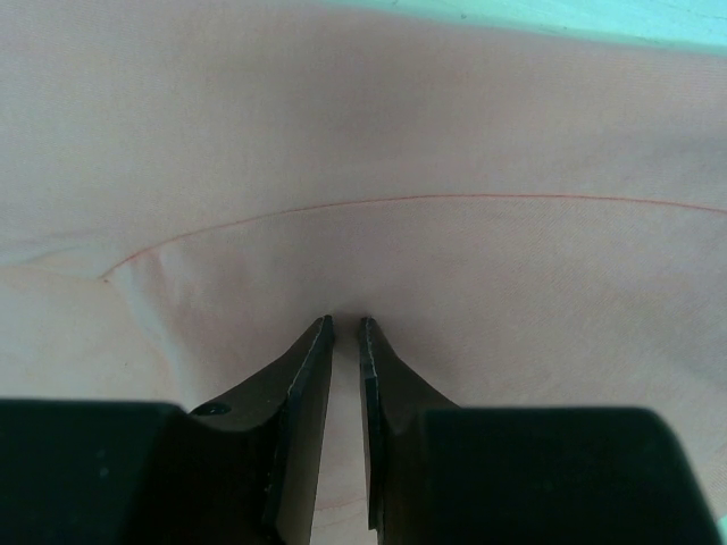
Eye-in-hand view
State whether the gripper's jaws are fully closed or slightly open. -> The gripper is slightly open, with a narrow gap between its fingertips.
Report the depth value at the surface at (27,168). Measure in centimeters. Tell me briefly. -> Somewhere near 13.7 centimeters.
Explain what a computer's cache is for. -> A cache keeps frequently used data close at hand so it can be reached faster.
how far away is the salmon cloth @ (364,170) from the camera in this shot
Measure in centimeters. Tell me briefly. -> 13.1 centimeters or so.
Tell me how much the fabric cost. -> The photo can't show its price.
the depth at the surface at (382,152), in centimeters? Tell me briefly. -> 12.8 centimeters from the camera.
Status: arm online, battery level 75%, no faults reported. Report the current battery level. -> 75%
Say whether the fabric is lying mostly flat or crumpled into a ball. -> The fabric is lying mostly flat.
